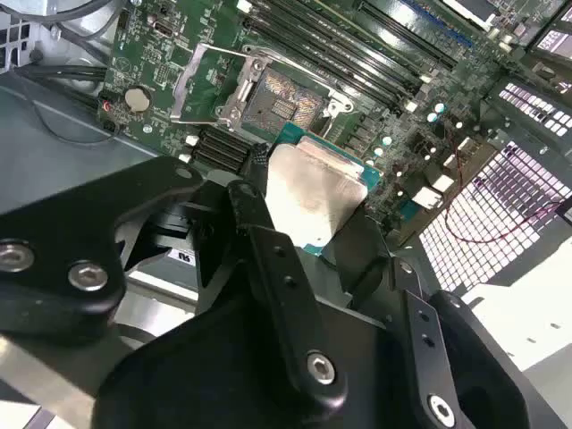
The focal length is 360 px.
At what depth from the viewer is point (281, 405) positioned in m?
0.06

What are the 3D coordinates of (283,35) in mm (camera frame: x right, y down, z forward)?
(0, -135, 269)

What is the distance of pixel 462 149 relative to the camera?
1.002 ft

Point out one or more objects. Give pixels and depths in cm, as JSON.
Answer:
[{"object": "cpu", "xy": [315, 191], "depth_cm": 14.7}]

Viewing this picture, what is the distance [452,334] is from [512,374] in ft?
0.06

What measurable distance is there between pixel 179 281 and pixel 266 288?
0.17 metres

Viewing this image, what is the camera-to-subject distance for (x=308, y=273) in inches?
12.38

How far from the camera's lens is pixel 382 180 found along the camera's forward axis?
0.34m

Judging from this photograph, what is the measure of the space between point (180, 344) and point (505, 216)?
0.855 ft

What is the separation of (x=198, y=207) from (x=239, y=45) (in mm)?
215

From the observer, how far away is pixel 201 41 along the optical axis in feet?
0.90

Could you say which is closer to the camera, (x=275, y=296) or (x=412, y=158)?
(x=275, y=296)

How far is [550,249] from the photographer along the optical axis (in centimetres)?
21.1

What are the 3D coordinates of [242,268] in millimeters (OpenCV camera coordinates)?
(-10, 14, 88)

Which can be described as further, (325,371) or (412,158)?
(412,158)

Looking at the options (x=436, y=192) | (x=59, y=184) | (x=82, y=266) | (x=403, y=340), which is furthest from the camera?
(x=436, y=192)

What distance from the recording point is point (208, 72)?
0.29 metres

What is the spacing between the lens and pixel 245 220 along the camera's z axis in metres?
0.10
